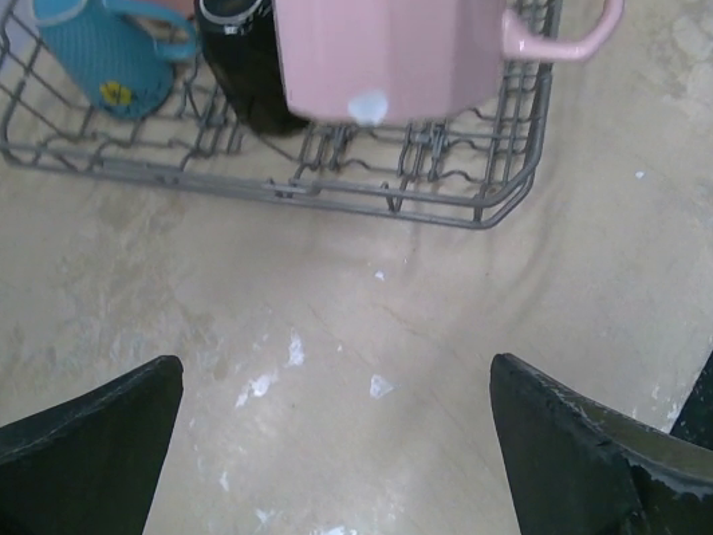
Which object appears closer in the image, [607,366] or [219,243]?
[607,366]

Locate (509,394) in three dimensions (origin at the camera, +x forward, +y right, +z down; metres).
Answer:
(0.129, 0.038, 0.032)

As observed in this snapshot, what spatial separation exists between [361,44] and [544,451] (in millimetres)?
127

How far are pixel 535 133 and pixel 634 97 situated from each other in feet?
0.506

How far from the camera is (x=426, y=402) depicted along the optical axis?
370 mm

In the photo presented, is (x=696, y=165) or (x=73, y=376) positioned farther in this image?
(x=73, y=376)

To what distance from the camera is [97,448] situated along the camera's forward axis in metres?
0.101

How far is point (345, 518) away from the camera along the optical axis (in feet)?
1.166

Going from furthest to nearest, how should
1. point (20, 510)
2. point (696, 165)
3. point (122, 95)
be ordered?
point (122, 95)
point (696, 165)
point (20, 510)

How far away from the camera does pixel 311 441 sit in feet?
1.234

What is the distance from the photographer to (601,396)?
34.9cm

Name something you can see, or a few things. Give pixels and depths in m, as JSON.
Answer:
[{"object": "black mug", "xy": [244, 36], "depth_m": 0.360}]

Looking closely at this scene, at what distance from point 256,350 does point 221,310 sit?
46mm

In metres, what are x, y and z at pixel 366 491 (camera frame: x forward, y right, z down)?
(0.358, 0.007, 0.156)

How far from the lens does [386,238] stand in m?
0.415

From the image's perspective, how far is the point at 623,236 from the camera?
1.248ft

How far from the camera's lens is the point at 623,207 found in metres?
0.387

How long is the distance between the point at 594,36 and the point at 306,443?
1.023 feet
